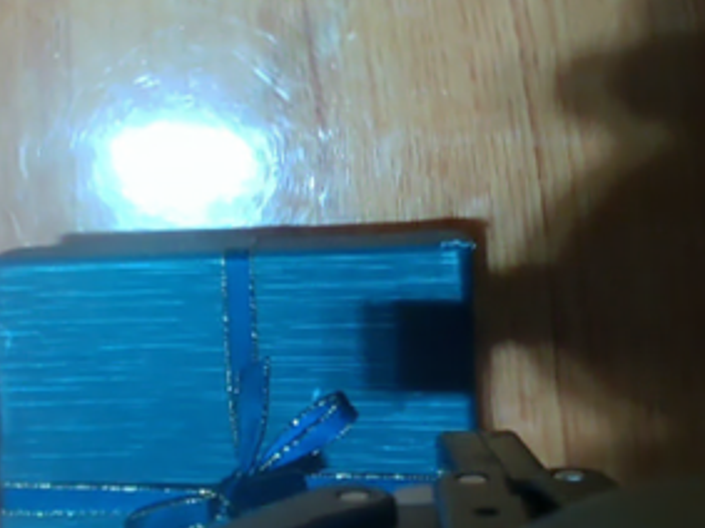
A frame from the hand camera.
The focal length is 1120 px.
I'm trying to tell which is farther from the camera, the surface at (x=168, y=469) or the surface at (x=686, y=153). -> surface at (x=686, y=153)
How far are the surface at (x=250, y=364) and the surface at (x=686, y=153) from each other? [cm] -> 18.4
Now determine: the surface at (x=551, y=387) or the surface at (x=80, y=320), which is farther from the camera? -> surface at (x=551, y=387)
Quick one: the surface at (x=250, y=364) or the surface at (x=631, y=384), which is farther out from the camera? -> surface at (x=631, y=384)
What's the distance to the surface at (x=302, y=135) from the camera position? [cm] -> 41.5
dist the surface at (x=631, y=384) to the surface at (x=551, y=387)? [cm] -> 2.9
